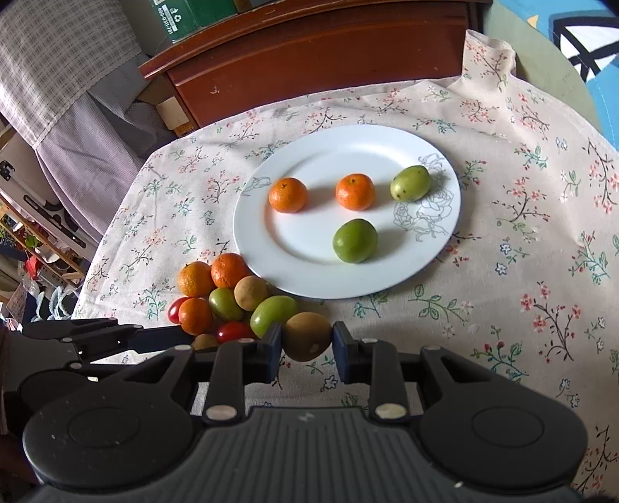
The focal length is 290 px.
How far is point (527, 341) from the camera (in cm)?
14.1
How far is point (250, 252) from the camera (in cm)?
23.6
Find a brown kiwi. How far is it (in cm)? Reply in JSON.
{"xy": [308, 334], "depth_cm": 13.0}
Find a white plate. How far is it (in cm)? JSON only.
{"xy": [309, 271], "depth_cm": 21.4}
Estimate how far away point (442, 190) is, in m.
0.21
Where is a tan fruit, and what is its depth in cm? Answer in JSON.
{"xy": [251, 293], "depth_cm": 20.4}
